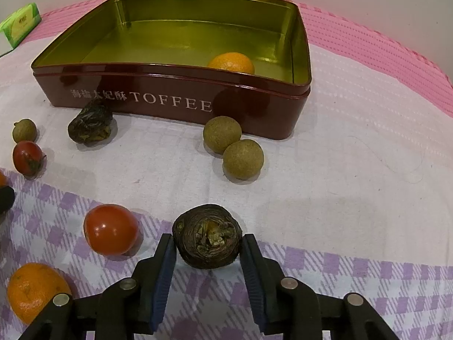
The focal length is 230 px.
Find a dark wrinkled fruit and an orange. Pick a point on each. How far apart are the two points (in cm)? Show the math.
Dark wrinkled fruit: pixel (207, 235), depth ≈ 10.9 cm
Orange: pixel (34, 284), depth ≈ 8.7 cm
Gap in the image plane ≈ 9.6 cm
Depth gap = 10.9 - 8.7 = 2.2 cm
Distance = √(gap in the image plane² + depth gap²) = √(9.6² + 2.2²) = 9.8 cm
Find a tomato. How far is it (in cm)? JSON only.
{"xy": [111, 229], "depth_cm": 10.6}
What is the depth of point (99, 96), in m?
0.16
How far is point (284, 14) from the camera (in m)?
0.20
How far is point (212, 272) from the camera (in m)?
0.12
